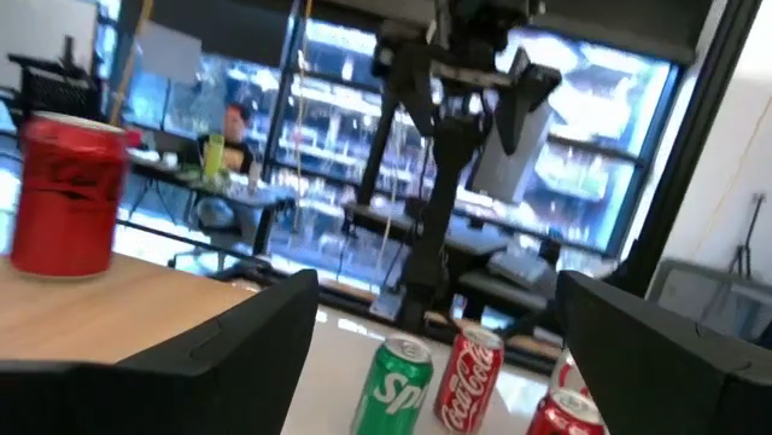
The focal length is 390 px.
If a tool must reach the red cola can at 76,157 from the side facing the green can at 401,373, is that right or left, from the camera's view? right
If a cursor moved straight across the picture from right to left, would it pass the red cola can at 76,157 before the green can at 401,373? no
In a depth map from this camera where larger values mean farther, would the red cola can at 76,157 have a larger value than the red-sided can at 467,384? no
